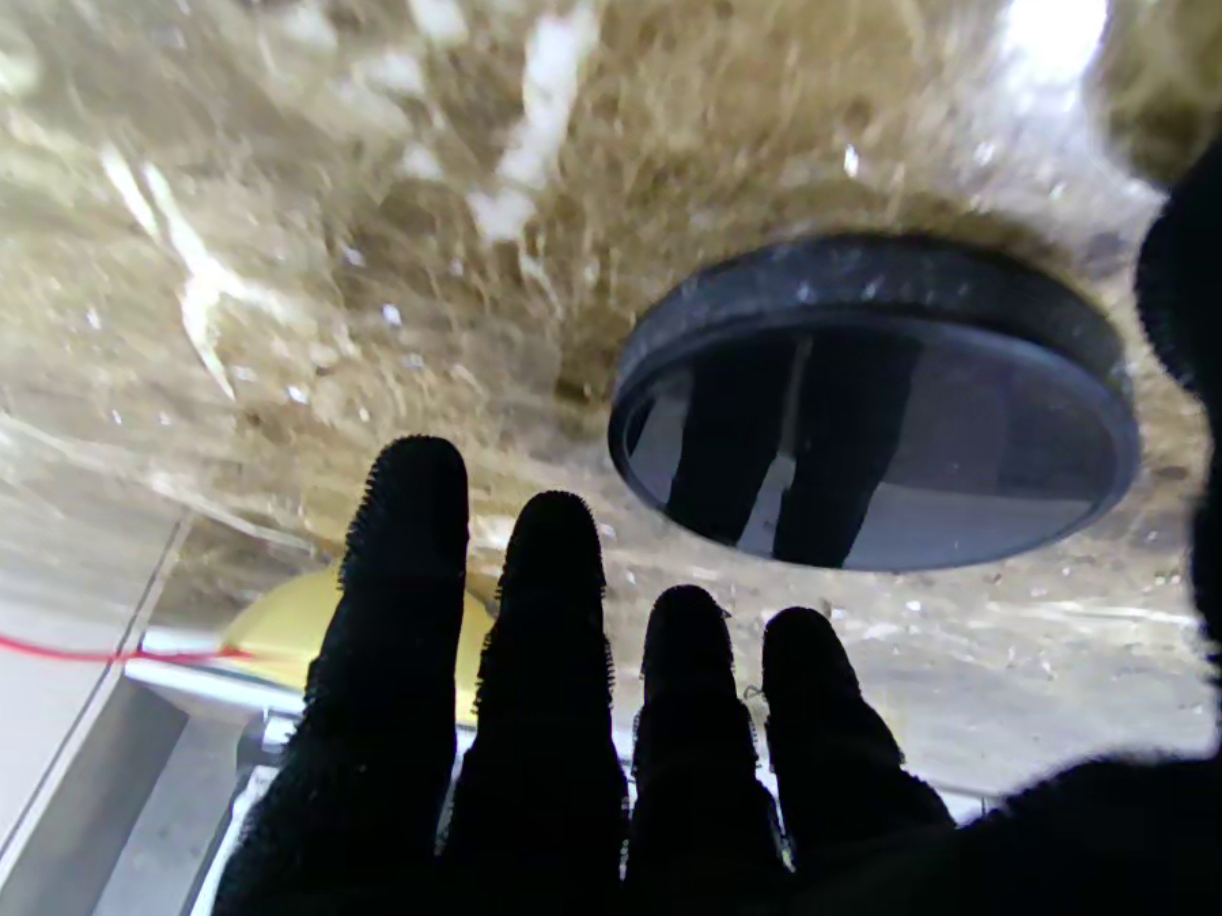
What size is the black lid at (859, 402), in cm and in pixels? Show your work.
Real size ≈ 7.9 cm
Opposite edges: (612, 402), (1132, 402)
Size in the image = 1132 - 612 = 520 px
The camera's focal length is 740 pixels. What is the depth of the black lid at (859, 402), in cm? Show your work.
Distance = focal length × real size / size in the image = 740 × 7.9 / 520 = 11.2 cm
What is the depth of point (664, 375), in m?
0.115
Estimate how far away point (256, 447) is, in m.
0.193
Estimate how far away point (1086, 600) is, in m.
0.196
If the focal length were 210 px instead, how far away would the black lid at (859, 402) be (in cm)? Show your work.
Distance = focal length × real size / size in the image = 210 × 7.9 / 520 = 3.2 cm
